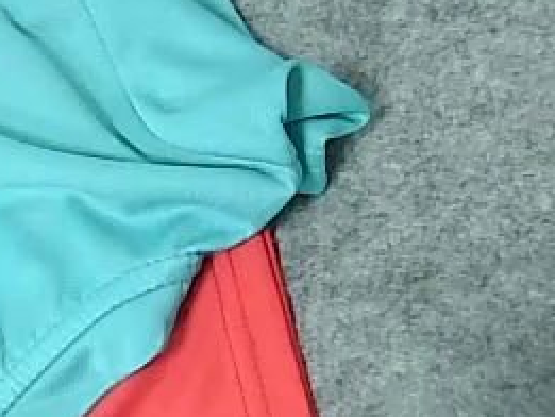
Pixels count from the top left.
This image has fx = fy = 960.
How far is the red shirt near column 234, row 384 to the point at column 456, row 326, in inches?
2.4 inches
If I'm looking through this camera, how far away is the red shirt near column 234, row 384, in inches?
10.3 inches
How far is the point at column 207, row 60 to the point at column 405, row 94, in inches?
2.3 inches
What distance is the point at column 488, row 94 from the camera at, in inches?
10.9 inches
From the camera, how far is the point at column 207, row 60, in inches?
11.3 inches
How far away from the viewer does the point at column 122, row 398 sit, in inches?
10.5 inches
